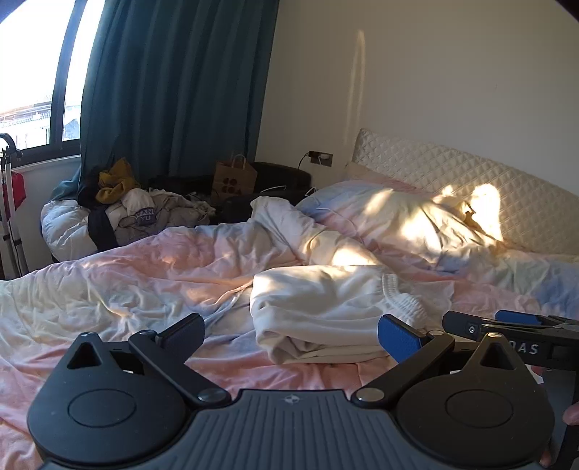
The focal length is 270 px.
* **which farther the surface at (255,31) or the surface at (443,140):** The surface at (255,31)
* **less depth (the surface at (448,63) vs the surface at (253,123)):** The surface at (448,63)
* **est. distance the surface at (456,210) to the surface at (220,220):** 4.2 feet
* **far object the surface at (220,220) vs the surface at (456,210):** The surface at (220,220)
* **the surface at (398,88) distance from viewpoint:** 4.4 feet
